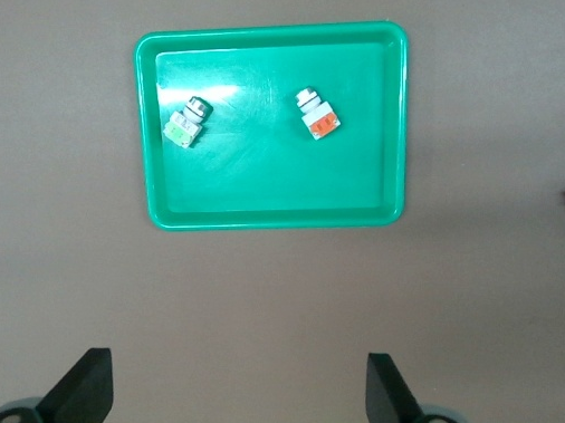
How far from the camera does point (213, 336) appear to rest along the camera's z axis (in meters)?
0.637

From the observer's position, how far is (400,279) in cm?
61.7

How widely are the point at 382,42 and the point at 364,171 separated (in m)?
0.163

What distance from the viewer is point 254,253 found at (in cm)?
61.0

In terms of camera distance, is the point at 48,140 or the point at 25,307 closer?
the point at 48,140

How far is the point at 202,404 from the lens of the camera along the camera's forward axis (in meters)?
0.662

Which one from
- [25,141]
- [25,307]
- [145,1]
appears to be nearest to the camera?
[145,1]

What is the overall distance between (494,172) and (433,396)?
34.4cm

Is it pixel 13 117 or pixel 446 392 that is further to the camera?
pixel 446 392

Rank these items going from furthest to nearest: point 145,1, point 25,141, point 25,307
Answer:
point 25,307
point 25,141
point 145,1

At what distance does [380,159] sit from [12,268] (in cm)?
54.7

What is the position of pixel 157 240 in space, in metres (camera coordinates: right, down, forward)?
(-0.176, 0.041, 0.605)

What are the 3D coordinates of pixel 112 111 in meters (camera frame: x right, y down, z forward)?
(-0.226, -0.134, 0.567)

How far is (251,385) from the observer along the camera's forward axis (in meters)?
0.655

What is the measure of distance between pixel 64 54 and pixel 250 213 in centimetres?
32.0

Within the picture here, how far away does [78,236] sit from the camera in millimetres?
604

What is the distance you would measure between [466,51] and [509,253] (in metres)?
0.279

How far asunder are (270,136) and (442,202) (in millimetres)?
249

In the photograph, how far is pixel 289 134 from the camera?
1.883 ft

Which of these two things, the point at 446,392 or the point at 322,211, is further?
the point at 446,392

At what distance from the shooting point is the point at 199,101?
1.775ft

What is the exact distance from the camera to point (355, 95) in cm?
56.2

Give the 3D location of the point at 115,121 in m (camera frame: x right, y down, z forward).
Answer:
(-0.223, -0.121, 0.570)
